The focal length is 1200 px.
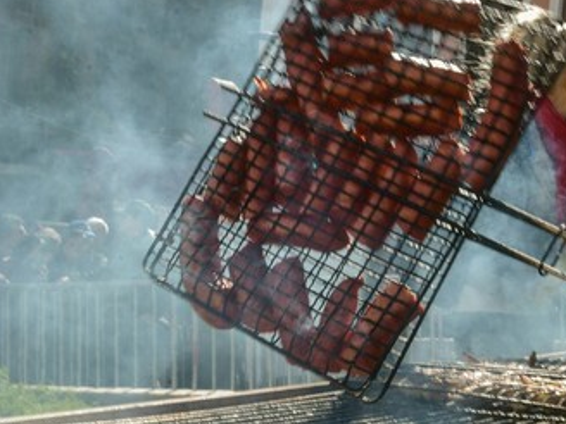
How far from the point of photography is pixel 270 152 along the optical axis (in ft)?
10.1

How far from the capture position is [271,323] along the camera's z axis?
2.95m

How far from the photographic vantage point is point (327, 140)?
2.96 metres

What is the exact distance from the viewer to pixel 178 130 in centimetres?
1705

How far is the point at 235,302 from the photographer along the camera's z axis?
3.01 meters

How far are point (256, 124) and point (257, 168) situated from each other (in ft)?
0.37

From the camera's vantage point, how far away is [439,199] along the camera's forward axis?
9.54 feet

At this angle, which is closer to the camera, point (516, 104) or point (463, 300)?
point (516, 104)

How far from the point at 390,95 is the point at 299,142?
263 mm

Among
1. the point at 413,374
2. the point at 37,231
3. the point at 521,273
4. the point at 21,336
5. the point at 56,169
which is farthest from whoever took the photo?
the point at 56,169

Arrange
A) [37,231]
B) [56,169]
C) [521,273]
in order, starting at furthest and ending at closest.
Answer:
[56,169] > [37,231] > [521,273]

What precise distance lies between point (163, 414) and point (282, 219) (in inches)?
26.7

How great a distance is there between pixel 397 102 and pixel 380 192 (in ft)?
0.87

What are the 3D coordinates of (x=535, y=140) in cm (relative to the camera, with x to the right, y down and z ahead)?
(90, -26, 424)

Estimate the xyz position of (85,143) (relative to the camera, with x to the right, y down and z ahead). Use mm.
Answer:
(-3077, -1059, 18837)

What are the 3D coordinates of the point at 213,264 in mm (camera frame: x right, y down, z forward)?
(-178, 135, 3064)

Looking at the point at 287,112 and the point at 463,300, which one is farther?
the point at 463,300

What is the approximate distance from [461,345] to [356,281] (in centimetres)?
315

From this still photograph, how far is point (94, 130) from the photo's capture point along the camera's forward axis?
73.3 feet

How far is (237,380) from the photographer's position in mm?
7360

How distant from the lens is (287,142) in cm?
302

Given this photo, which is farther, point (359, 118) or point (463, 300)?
point (463, 300)

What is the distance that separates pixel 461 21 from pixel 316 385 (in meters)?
1.32
